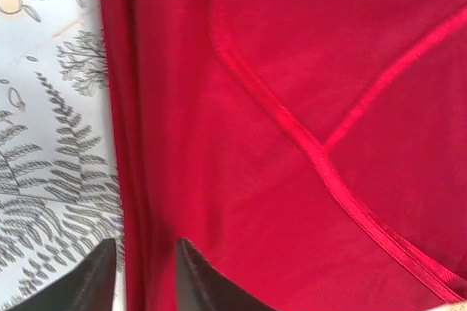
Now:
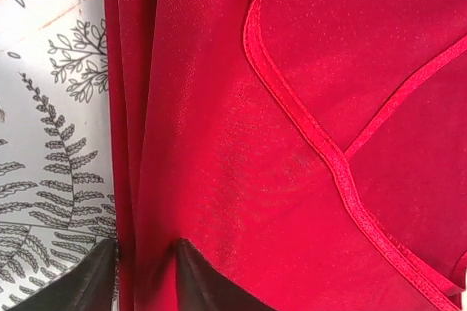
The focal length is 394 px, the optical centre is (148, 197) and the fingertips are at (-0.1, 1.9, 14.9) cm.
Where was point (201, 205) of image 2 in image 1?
[193, 195]
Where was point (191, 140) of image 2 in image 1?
[178, 133]
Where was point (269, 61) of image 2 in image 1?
[239, 59]
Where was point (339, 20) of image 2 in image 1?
[305, 24]
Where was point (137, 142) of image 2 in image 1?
[134, 134]
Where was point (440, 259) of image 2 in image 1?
[444, 253]
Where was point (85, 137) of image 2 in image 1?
[90, 125]
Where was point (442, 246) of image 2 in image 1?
[445, 240]
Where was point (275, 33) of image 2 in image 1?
[242, 34]
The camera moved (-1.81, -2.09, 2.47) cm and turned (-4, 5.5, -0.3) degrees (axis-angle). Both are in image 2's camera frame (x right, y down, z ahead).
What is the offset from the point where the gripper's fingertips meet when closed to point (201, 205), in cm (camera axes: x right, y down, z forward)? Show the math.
Same point in image 1: (193, 195)
Lens distortion: small
With the camera's turn undone = (193, 195) rotated by (4, -5.5, 0.3) degrees = (155, 168)
Parallax in x = 155 - 201 = -46 px
Pixels from centre = 155 - 148 = 7 px
Depth = (focal length * move right - pixels from centre * move ahead) / parallax = (394 * (-1.81) - 7 * 2.47) / (-46) = (-713.14 - 17.29) / (-46) = -730.43 / (-46) = 15.9 cm
Right of the camera = (x - centre x) * depth / focal length = (201 - 148) * 15.9 / 394 = 2.1 cm
Down from the camera = (y - centre y) * depth / focal length = (205 - 197) * 15.9 / 394 = 0.3 cm
From the fingertips = (right, down, depth) - fingertips = (2.1, 0.3, 15.9) - (-0.1, 1.9, 14.9) = (2.2, -1.6, 1.0) cm
Between the fingers? no
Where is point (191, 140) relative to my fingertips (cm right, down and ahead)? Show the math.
Same point in image 1: (178, 133)
Lens distortion: small
With the camera's turn undone = (178, 133) rotated by (4, -5.5, 0.3) degrees = (141, 105)
Parallax in x = 141 - 191 = -50 px
Pixels from centre = 141 - 148 = -7 px
Depth = (focal length * move right - pixels from centre * move ahead) / parallax = (394 * (-1.81) - (-7) * 2.47) / (-50) = (-713.14 - (-17.29)) / (-50) = -695.85 / (-50) = 13.9 cm
Right of the camera = (x - centre x) * depth / focal length = (191 - 148) * 13.9 / 394 = 1.5 cm
Down from the camera = (y - centre y) * depth / focal length = (140 - 197) * 13.9 / 394 = -2.0 cm
From the fingertips = (right, down, depth) - fingertips = (1.5, -2.0, 13.9) - (-0.1, 1.9, 14.9) = (1.6, -3.9, -1.0) cm
Between the fingers? no
